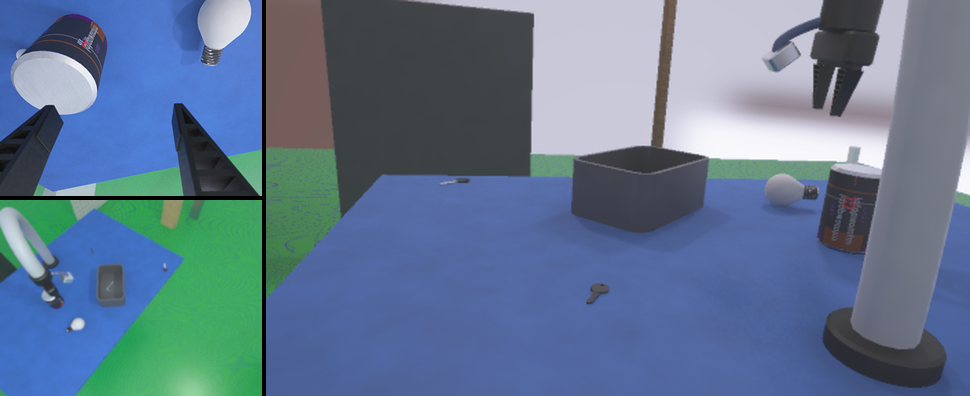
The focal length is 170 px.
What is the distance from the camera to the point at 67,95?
16.7 cm

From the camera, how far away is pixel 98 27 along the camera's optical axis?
8.78 inches

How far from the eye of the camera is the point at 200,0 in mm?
207

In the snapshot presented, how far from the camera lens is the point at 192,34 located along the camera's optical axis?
235 millimetres

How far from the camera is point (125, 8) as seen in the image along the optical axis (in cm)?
21.6

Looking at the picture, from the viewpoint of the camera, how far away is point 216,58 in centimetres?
21.8

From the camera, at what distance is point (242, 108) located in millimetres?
338

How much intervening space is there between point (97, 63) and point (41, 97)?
0.207 feet

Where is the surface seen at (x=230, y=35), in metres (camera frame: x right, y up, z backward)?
(0.113, 0.070, -0.181)

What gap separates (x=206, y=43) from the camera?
21.0 cm

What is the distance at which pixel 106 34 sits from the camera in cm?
23.8

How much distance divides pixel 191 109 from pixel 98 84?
228mm

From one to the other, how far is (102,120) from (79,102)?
0.19m

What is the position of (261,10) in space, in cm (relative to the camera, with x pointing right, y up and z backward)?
(17.6, 11.8, -21.3)

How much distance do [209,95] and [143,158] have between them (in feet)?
0.84

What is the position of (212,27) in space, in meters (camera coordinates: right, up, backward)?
(0.091, 0.079, -0.181)
